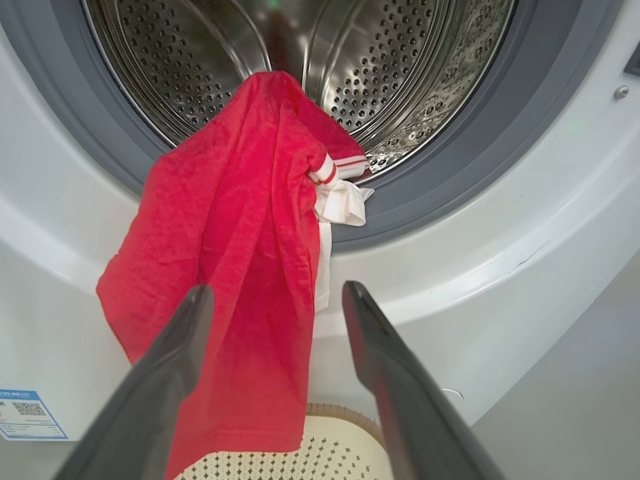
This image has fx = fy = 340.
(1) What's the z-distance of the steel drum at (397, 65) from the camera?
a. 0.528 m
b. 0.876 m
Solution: a
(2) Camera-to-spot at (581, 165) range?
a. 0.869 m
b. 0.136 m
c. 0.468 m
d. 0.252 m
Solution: d
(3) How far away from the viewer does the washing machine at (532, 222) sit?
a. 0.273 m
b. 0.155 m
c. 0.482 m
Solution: a
